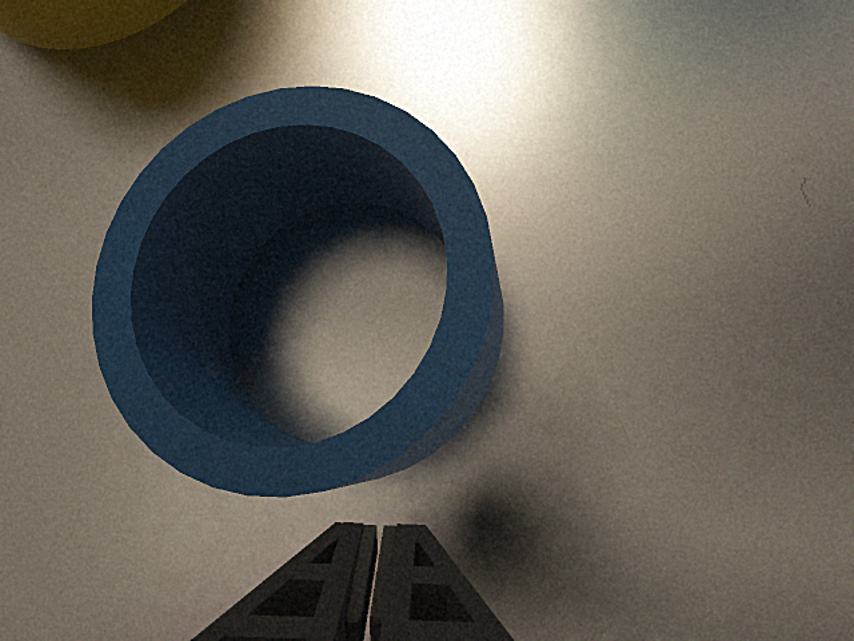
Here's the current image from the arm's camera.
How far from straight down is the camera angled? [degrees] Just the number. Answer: 15
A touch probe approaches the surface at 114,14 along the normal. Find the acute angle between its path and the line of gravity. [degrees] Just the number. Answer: 84
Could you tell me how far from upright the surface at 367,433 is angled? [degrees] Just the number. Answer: 90
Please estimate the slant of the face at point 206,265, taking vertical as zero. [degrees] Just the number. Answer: 0
